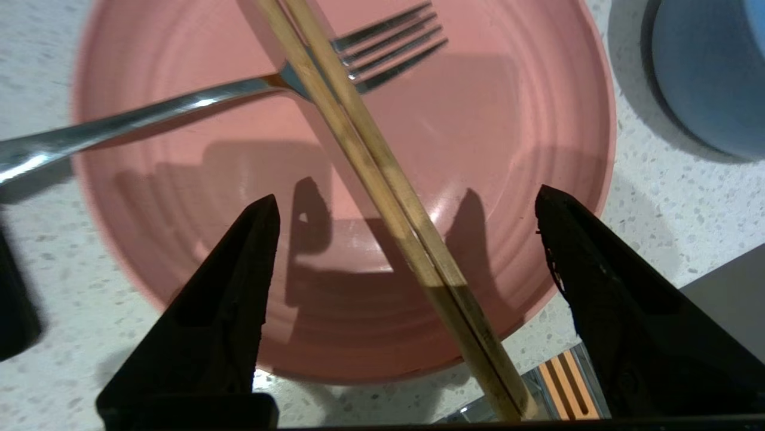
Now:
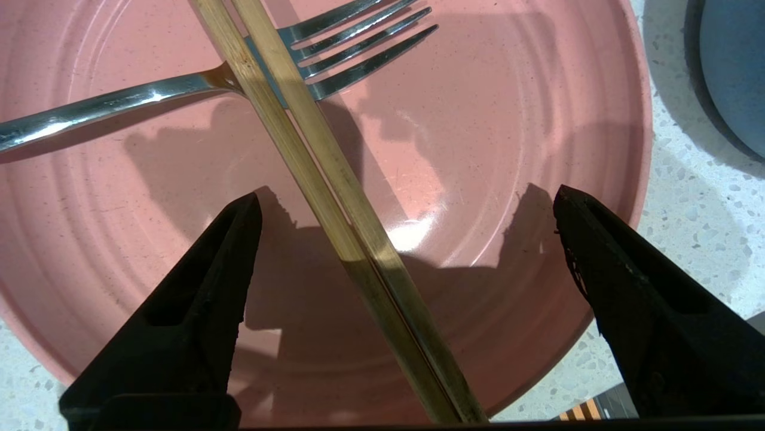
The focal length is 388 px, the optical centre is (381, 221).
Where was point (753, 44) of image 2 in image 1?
[687, 52]
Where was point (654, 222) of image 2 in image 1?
[624, 196]
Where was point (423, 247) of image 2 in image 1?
[439, 216]
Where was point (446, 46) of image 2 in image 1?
[452, 56]
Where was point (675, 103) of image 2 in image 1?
[636, 101]
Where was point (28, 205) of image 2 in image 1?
[127, 180]
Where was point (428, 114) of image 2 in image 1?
[440, 110]
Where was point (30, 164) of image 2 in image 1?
[127, 149]
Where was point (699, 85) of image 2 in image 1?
[654, 86]
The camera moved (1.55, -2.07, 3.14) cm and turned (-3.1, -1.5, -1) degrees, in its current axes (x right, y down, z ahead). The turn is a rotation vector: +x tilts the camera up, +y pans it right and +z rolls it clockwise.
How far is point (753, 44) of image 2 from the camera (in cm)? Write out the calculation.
Same point in image 1: (687, 52)
Lens distortion: small
With the camera's turn undone = (687, 52) rotated by (3.1, 1.5, 1) degrees = (715, 28)
Shift in x = 715 - 753 = -38 px
Pixels from centre = 715 - 381 = 334 px
Depth = (focal length * move right - pixels from centre * move ahead) / shift = (388 * 1.55 - 334 * 3.14) / (-38) = (601.4 - 1048.76) / (-38) = -447.36 / (-38) = 11.8 cm
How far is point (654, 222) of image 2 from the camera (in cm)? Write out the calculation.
Same point in image 1: (624, 196)
Lens distortion: small
With the camera's turn undone = (624, 196) rotated by (3.1, 1.5, 1) degrees = (640, 179)
Shift in y = 179 - 222 = -43 px
Pixels from centre = 179 - 221 = -42 px
Depth = (focal length * move down - pixels from centre * move ahead) / shift = (388 * (-2.07) - (-42) * 3.14) / (-43) = (-803.16 - (-131.88)) / (-43) = -671.28 / (-43) = 15.6 cm
